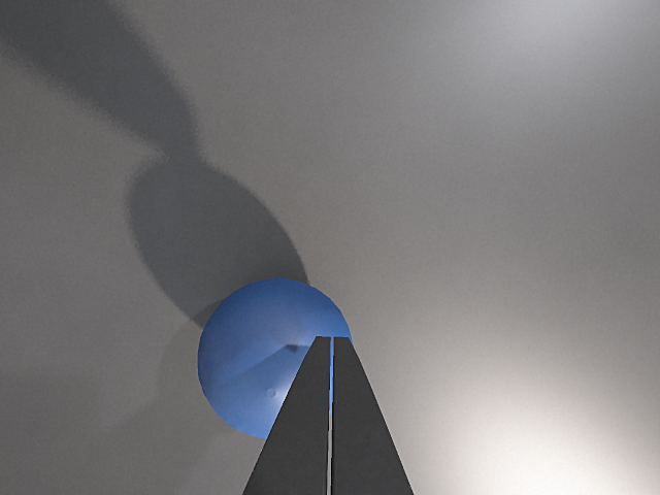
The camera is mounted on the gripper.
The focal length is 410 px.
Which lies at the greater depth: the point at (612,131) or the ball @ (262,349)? Between the ball @ (262,349) and the point at (612,131), the one that lies farther from the camera is the point at (612,131).
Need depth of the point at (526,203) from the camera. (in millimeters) Measured from the camera, the point at (526,203) is 136 mm away.
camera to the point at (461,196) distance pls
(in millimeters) The picture puts the point at (461,196) at a depth of 134 mm.
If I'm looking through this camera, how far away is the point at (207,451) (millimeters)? The point at (207,451) appears at a camera distance of 142 mm.
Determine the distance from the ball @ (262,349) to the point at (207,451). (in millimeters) In the real scene, the ball @ (262,349) and the point at (207,451) are separated by 71 mm, point to point.
